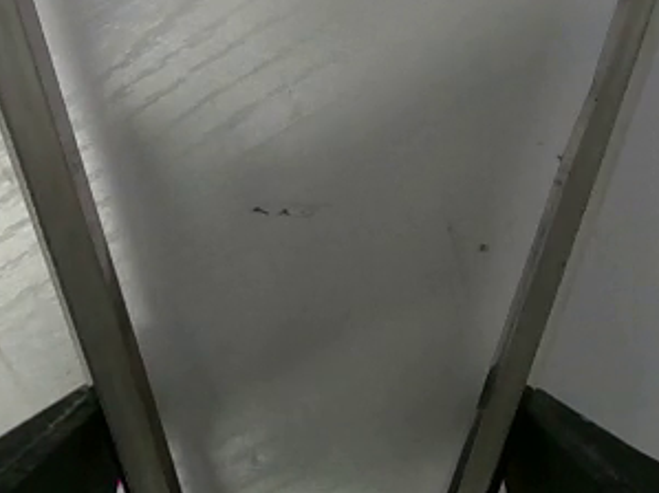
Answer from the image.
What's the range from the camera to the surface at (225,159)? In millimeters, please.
Looks like 140 mm.
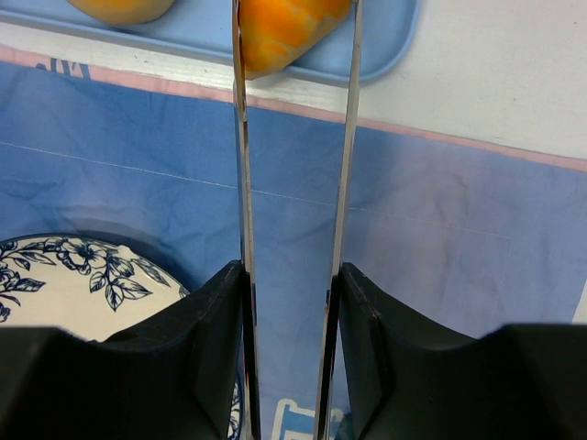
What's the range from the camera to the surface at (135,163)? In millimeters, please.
Looks like 221 mm.
